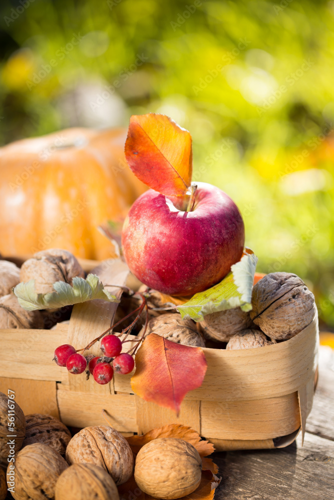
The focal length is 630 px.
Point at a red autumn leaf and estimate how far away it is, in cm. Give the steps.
Location: (159, 153)
Opposite edges: (139, 115), (182, 195)
Size in the image = √((182 - 139)² + (195 - 115)²) = 91 px
Real size ≈ 5.2 cm
Depth = focal length × real size / size in the image = 630 × 5.2 / 91 = 36.0 cm
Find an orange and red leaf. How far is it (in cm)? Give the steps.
Location: (167, 371)
Opposite edges: (131, 381), (205, 361)
Size in the image = √((205 - 131)² + (381 - 361)²) = 77 px
Real size ≈ 4.0 cm
Depth = focal length × real size / size in the image = 630 × 4.0 / 77 = 32.7 cm
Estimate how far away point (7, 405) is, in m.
0.33
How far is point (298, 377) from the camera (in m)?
0.35
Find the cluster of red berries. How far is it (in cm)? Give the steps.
Location: (96, 362)
Opposite edges: (53, 359), (133, 361)
Size in the image = √((133 - 53)² + (361 - 359)²) = 80 px
Real size ≈ 4.2 cm
Depth = focal length × real size / size in the image = 630 × 4.2 / 80 = 33.1 cm
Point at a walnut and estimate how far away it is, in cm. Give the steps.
Location: (102, 451)
Opposite edges: (72, 437), (132, 465)
Size in the image = √((132 - 72)² + (465 - 437)²) = 66 px
Real size ≈ 3.5 cm
Depth = focal length × real size / size in the image = 630 × 3.5 / 66 = 33.4 cm
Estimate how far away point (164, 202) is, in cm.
36.9
